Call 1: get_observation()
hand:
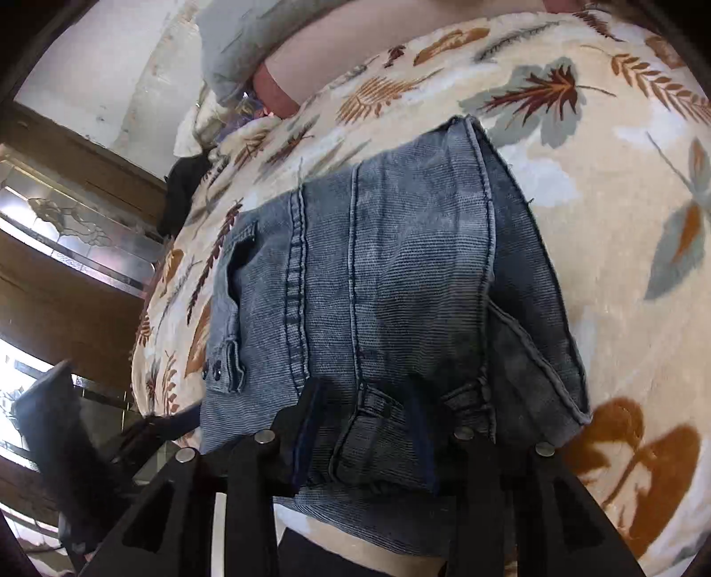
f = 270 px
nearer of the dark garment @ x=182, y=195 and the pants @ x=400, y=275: the pants
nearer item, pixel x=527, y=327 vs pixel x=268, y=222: pixel x=527, y=327
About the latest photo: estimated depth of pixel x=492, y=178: 4.3 inches
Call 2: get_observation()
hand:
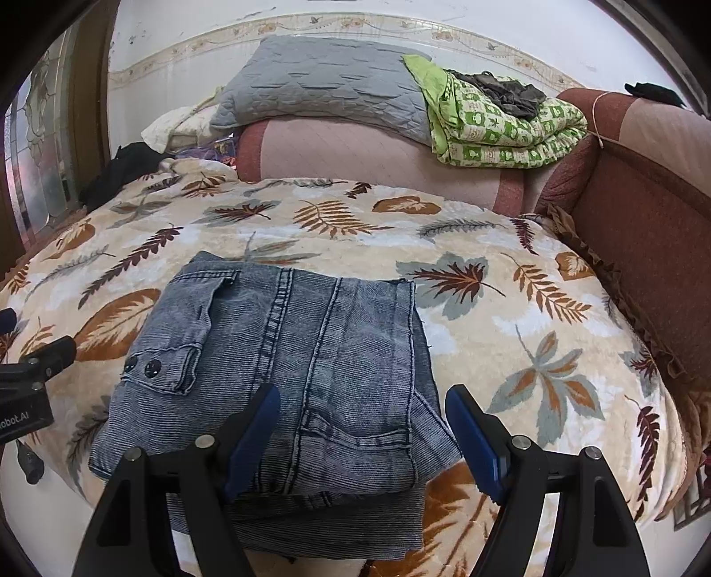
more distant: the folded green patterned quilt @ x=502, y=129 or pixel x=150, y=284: the folded green patterned quilt @ x=502, y=129
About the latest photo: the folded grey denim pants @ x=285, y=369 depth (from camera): 6.5 inches
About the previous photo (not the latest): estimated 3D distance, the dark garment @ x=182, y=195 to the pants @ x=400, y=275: 35.5 inches
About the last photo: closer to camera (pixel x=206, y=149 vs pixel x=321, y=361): pixel x=321, y=361
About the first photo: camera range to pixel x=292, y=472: 2.6 inches
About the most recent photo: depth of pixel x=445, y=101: 17.3 inches
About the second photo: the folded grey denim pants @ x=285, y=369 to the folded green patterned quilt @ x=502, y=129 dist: 24.5 inches
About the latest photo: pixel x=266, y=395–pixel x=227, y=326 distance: 3.3 inches
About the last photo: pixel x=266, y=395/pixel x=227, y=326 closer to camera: pixel x=266, y=395
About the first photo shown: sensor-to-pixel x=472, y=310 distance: 3.5 inches
